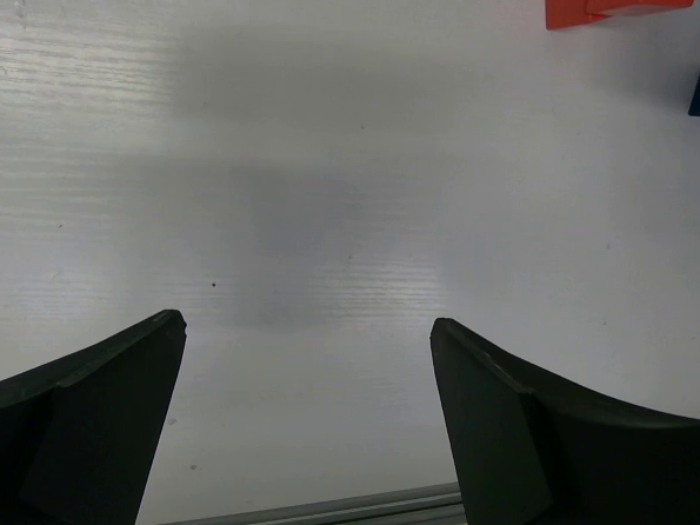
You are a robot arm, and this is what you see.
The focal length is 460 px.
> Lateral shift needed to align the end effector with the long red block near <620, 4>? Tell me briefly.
About 13.6 cm right, I think.
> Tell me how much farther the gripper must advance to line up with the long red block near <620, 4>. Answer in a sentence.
That'd be 13.9 cm.
